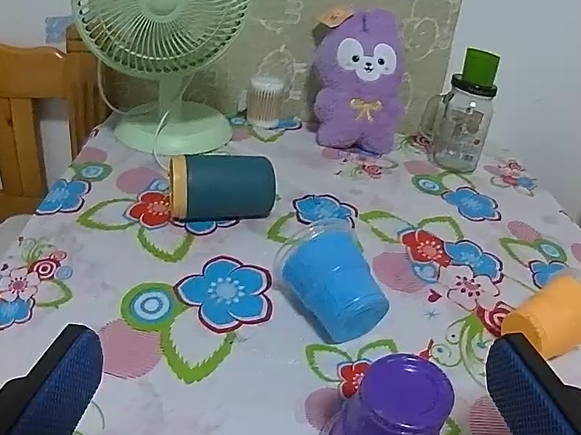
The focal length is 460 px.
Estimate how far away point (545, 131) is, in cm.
82.2
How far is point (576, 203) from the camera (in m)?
0.91
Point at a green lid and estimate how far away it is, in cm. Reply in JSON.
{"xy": [481, 68], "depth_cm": 61.4}
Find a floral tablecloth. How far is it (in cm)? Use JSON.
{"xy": [212, 424], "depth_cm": 27.8}
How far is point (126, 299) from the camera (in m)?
0.37
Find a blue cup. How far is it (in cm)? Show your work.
Position in the image: (334, 286)
Edge pixels: (305, 235), (360, 336)
Apparent span = √((360 - 305)² + (336 - 235)²) = 115 px
Real span ≈ 9.3 cm
Distance from the camera = focal length · real span / apparent span = 460 · 9.3 / 115 = 37.2 cm
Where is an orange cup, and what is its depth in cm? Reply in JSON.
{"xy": [551, 317], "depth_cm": 32.9}
